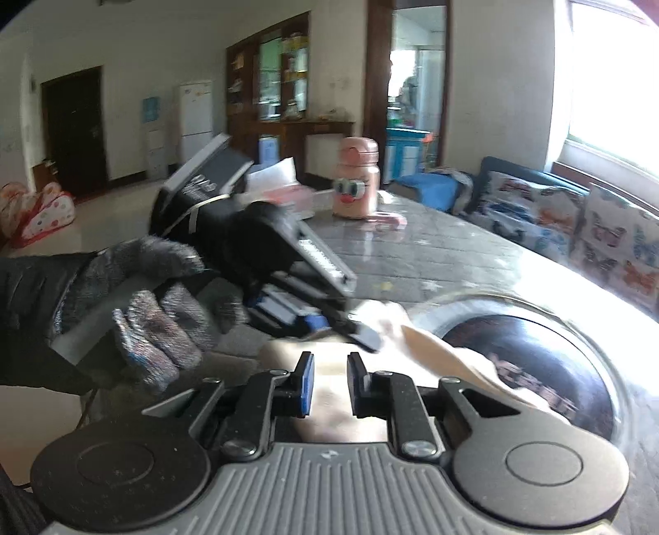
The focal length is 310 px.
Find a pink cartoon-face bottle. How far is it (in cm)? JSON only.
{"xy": [358, 171], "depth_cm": 52.9}
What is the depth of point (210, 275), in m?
0.18
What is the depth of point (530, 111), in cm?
139.3
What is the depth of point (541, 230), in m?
1.31
